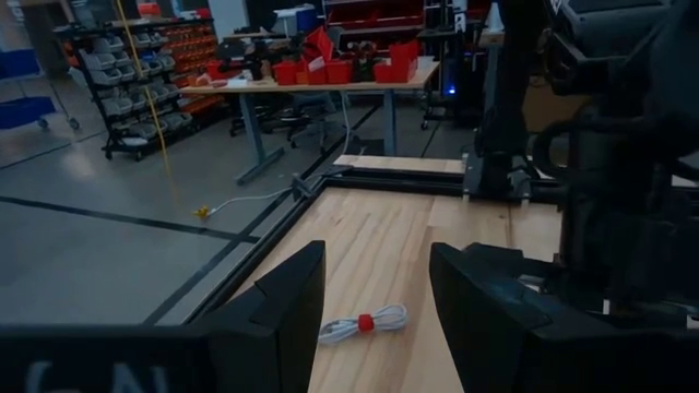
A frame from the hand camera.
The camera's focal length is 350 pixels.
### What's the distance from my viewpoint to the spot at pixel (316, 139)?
I'd say 408.9 cm.

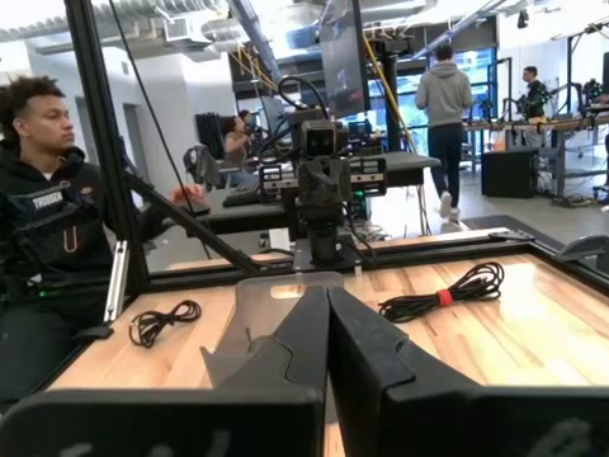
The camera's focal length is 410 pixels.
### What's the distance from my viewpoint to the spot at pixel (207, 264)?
I'd say 85.2 cm.

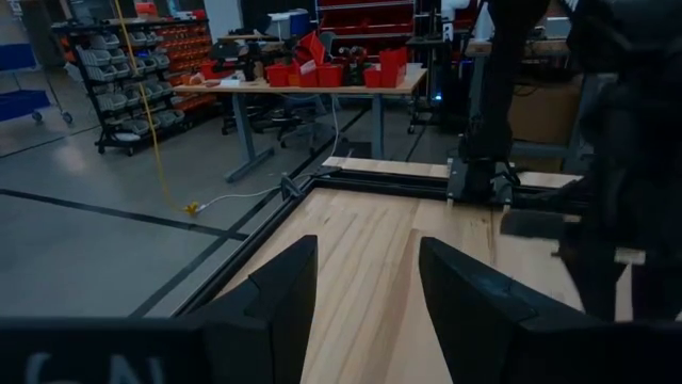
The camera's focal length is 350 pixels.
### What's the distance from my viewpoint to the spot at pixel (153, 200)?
I'd say 301.6 cm.

